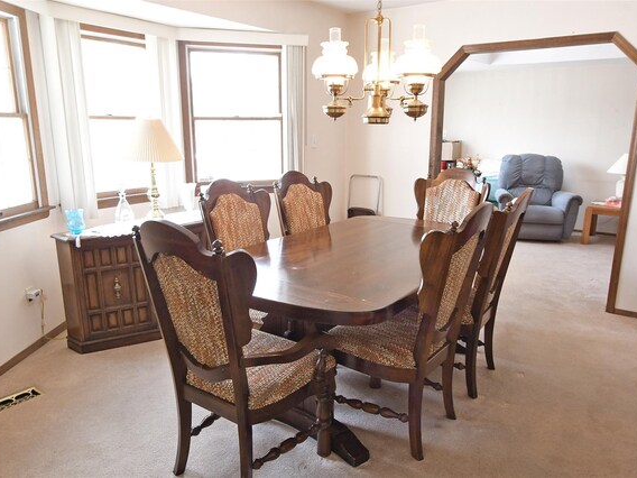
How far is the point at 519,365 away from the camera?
289 cm

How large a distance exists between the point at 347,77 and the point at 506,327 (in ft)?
7.16

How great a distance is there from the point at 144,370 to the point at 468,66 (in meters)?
6.59

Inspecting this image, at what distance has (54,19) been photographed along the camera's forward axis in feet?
10.3

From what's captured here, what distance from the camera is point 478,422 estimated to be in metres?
2.32

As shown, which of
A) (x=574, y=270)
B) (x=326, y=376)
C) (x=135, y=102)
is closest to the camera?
(x=326, y=376)

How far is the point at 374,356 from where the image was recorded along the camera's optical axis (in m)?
2.00

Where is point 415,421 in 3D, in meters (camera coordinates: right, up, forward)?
(0.41, -0.77, 2.02)

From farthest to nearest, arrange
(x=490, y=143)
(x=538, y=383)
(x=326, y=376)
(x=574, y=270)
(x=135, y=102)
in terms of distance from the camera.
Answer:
(x=490, y=143)
(x=574, y=270)
(x=135, y=102)
(x=538, y=383)
(x=326, y=376)

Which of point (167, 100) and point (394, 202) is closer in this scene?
point (167, 100)

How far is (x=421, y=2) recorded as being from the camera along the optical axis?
4.37m

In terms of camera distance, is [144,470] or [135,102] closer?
[144,470]

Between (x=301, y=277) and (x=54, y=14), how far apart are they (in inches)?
99.3

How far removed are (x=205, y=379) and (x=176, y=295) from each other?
0.33 metres

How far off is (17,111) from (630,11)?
4246mm

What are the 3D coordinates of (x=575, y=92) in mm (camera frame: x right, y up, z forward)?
(3690, 2097, 6758)

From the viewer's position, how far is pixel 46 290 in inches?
127

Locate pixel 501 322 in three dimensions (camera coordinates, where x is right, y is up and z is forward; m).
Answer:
(1.37, -0.62, 3.53)

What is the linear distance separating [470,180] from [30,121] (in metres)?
2.99

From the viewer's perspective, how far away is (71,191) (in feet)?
10.8

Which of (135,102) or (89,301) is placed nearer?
(89,301)

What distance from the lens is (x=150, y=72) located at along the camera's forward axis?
3943mm

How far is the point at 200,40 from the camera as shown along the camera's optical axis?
4.08m
